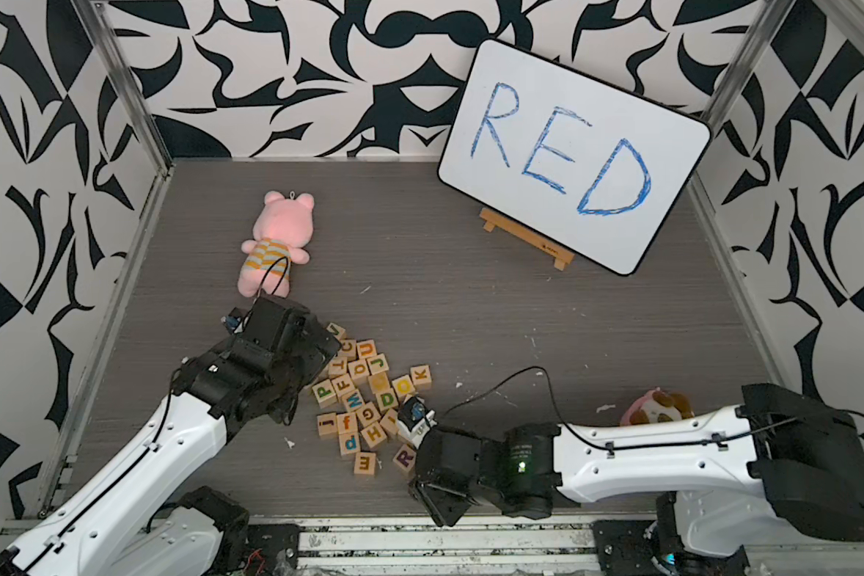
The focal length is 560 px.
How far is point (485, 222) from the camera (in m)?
1.099
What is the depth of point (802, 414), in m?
0.457
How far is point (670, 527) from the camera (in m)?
0.659
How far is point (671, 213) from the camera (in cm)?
91.1
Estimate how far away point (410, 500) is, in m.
0.804
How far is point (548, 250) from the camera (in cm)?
102.2
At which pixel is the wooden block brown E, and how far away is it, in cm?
(364, 463), 81.0 cm
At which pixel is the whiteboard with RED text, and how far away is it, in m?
(598, 169), 0.951 m
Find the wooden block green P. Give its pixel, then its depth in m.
(324, 392), 0.874 m
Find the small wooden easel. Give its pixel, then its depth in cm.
(562, 255), 101.9 cm
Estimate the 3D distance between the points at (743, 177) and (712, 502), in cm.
72.8
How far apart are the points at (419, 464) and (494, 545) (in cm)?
26.3
